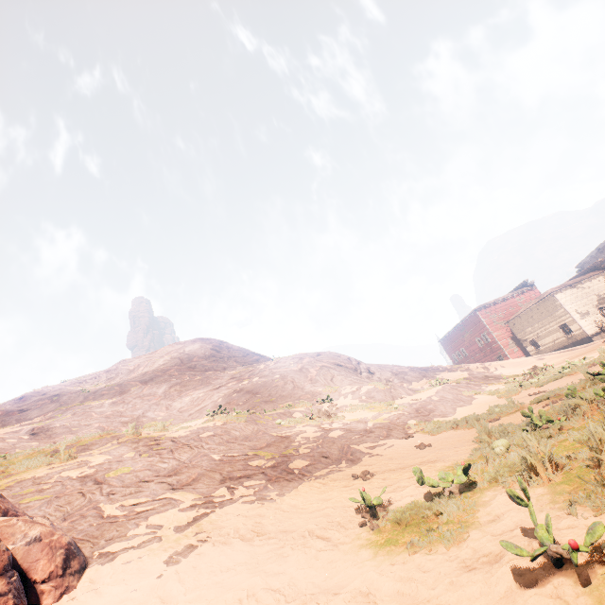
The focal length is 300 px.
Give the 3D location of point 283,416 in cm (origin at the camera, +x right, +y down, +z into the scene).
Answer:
(-94, 555, 1473)

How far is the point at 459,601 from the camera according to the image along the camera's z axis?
2.15 metres

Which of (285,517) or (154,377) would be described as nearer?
(285,517)

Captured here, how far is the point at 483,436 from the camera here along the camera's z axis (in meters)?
6.14

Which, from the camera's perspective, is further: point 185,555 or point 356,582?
point 185,555

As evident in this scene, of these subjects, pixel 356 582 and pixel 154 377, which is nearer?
pixel 356 582

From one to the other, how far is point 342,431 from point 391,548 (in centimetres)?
838

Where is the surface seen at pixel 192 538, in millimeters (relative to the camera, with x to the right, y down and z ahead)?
(-1819, 3895, 4996)

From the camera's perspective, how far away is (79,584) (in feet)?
13.3

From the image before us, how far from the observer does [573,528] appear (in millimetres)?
2383

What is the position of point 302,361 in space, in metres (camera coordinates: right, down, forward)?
(-0.04, 5.16, 26.44)

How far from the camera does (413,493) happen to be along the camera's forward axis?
4902mm

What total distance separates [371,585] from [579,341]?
48225 millimetres

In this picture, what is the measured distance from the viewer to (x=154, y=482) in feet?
23.3

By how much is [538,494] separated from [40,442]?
851 inches

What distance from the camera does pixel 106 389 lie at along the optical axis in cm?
2684

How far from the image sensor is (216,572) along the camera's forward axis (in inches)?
151

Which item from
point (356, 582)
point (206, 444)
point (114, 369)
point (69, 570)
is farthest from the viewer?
point (114, 369)

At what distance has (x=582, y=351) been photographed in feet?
85.6

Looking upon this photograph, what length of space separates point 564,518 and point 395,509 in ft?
7.68

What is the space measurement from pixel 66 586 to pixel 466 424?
34.0 feet

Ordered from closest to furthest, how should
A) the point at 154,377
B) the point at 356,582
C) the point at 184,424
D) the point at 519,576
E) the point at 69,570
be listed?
the point at 519,576 < the point at 356,582 < the point at 69,570 < the point at 184,424 < the point at 154,377

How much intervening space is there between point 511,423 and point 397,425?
17.3 feet
